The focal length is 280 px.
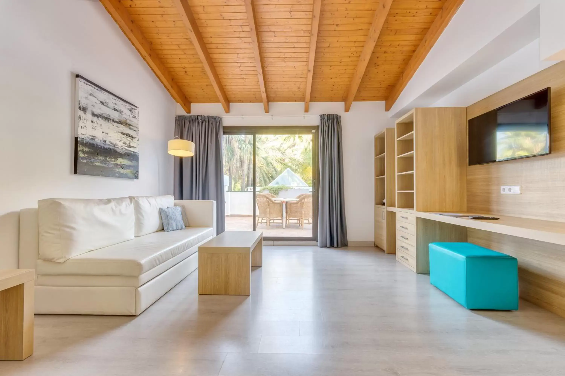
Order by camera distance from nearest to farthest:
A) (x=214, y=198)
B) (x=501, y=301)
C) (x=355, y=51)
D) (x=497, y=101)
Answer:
(x=501, y=301)
(x=497, y=101)
(x=355, y=51)
(x=214, y=198)

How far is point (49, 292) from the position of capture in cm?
201

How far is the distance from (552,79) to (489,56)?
646 millimetres

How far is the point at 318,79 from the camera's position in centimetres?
429

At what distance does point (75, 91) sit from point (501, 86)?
414cm

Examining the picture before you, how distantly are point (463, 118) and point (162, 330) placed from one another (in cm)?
358

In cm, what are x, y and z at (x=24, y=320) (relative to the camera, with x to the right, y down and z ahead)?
(-140, 72, 149)

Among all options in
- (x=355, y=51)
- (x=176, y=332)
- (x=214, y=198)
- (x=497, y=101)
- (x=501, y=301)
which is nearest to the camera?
(x=176, y=332)

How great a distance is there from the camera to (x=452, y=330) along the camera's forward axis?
181 cm

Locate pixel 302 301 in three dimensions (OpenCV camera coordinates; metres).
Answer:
(0.17, 0.95, 2.30)

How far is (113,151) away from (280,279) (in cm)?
244

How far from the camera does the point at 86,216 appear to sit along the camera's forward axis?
88.0 inches

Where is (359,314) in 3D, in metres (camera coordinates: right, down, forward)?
(0.58, 0.94, 2.05)

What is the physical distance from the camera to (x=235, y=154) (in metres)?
5.14

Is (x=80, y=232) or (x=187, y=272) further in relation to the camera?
(x=187, y=272)

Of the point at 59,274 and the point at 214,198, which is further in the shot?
the point at 214,198

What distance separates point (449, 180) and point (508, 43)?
4.57 feet

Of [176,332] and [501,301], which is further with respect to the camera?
[501,301]

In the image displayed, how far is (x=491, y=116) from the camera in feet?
8.52

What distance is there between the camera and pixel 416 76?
147 inches

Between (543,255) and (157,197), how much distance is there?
3.98 m

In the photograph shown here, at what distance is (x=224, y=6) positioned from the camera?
3.12m

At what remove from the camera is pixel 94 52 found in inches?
117
